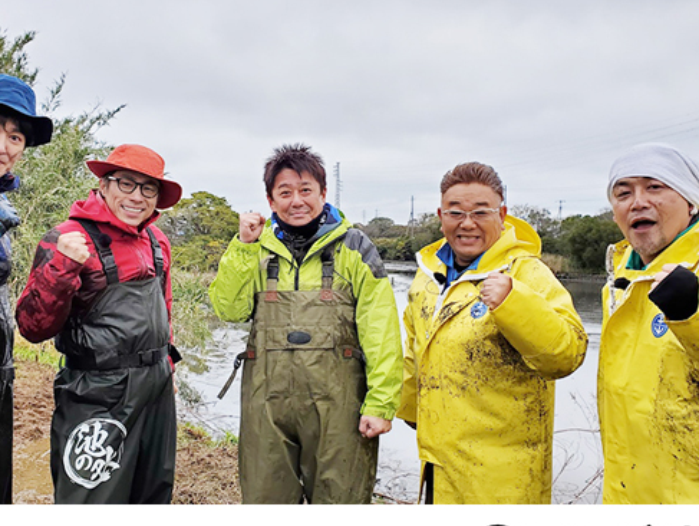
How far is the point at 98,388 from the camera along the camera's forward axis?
2.70m

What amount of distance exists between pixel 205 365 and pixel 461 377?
475cm

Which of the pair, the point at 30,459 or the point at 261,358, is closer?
the point at 261,358

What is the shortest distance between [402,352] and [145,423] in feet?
4.38

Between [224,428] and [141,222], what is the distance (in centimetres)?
398

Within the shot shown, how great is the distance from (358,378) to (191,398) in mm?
4087

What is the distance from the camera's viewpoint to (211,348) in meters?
6.97

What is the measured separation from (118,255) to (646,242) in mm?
2353

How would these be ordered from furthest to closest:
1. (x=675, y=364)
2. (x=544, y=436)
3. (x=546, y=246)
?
(x=546, y=246), (x=544, y=436), (x=675, y=364)

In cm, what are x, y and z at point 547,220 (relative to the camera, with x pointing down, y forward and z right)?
(-41, 564, 191)

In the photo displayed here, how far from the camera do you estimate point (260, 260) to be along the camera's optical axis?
9.81 ft

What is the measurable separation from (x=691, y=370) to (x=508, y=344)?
0.69m

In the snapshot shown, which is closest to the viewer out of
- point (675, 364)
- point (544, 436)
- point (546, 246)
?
point (675, 364)

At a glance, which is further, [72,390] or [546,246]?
[546,246]

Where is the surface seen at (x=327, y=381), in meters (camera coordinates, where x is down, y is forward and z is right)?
(0.59, 2.91, -0.11)

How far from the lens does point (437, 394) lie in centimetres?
271

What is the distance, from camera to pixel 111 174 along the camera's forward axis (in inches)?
112

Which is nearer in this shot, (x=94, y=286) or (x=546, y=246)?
(x=94, y=286)

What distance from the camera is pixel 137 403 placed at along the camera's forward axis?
278cm

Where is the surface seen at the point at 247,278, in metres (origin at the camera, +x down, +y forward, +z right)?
(0.08, 2.97, -0.53)

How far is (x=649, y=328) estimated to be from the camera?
233 centimetres

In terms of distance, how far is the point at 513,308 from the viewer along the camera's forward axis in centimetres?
231

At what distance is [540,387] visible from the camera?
2667 mm
